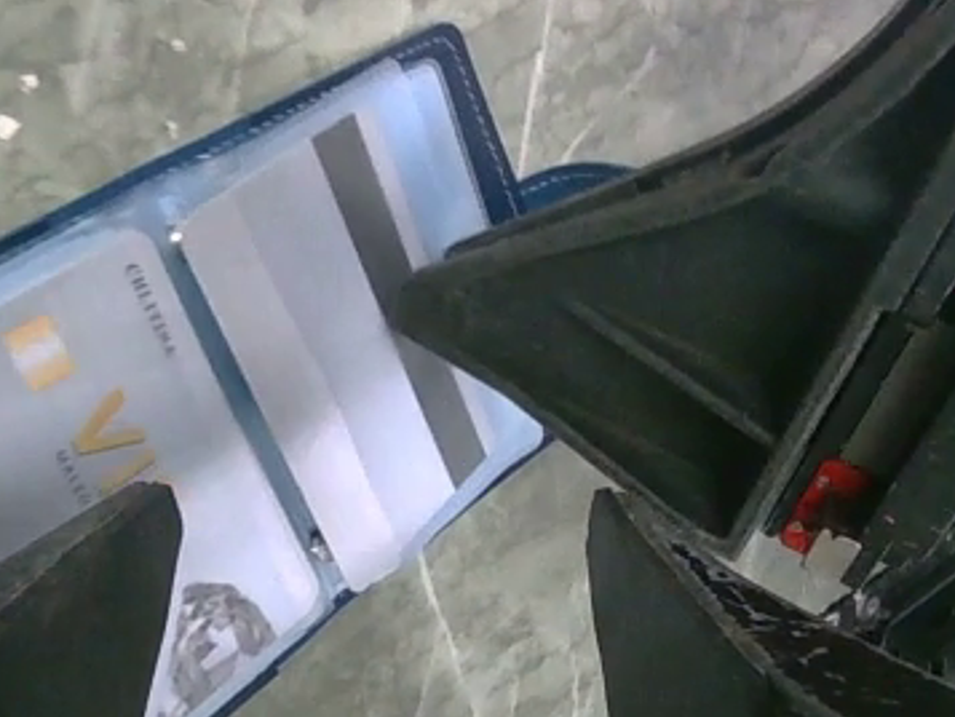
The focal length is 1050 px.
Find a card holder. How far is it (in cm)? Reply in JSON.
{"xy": [183, 327], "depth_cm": 19.1}
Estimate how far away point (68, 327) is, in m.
0.178
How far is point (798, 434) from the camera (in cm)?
16.4
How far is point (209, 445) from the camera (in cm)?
19.7
